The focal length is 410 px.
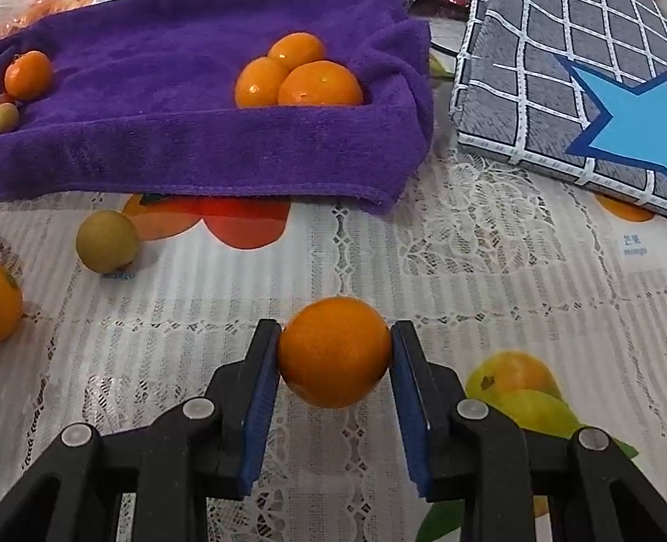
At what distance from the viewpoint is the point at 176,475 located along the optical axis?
0.202ft

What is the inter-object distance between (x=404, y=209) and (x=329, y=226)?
0.04 metres

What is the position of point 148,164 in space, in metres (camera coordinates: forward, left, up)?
(0.172, 0.087, 0.048)

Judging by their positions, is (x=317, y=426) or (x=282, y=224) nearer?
(x=317, y=426)

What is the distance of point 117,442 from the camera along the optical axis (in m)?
0.07

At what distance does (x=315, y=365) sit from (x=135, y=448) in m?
0.05

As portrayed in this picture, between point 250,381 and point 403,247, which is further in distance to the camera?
point 403,247

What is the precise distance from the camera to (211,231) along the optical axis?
172 millimetres

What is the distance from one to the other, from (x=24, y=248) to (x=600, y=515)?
242mm

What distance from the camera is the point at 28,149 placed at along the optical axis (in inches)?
6.49

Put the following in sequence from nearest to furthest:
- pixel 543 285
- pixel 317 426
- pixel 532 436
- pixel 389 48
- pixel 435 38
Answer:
1. pixel 532 436
2. pixel 317 426
3. pixel 543 285
4. pixel 389 48
5. pixel 435 38

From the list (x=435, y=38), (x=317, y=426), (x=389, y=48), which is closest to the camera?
(x=317, y=426)

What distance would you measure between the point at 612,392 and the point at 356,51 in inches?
7.95

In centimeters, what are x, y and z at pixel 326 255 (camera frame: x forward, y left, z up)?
(16.8, 0.3, 0.7)

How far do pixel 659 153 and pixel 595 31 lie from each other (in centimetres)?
13.8

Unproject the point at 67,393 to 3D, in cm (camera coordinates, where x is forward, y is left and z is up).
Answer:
(13.1, 10.3, -5.1)

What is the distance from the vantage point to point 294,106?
0.16 m

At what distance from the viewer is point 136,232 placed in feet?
0.52

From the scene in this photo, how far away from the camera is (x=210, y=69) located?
0.790 feet

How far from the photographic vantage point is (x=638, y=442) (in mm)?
116

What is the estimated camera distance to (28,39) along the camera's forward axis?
0.25m

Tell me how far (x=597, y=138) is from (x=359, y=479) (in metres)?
0.20

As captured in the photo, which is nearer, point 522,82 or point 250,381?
point 250,381
